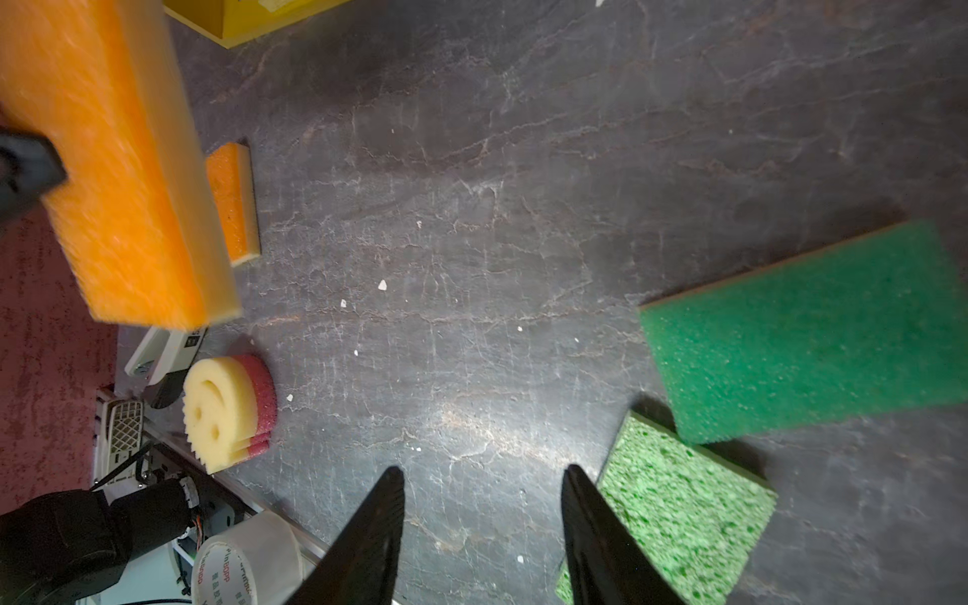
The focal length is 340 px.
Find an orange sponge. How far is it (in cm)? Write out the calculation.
Pixel: (227, 165)
Opposite edges: (224, 145), (247, 260)
Span in the image = √((247 - 224)² + (260 - 145)²) = 117 px
Physical span ≈ 11.9 cm
Depth = focal length × physical span / span in the image = 340 × 11.9 / 117 = 34.6 cm
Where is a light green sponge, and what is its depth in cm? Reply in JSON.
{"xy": [693, 507], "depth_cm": 17.5}
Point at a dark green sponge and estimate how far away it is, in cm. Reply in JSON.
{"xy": [828, 337], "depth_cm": 15.1}
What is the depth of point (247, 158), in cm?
36.9
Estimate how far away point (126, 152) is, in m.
0.11
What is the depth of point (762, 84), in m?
0.18
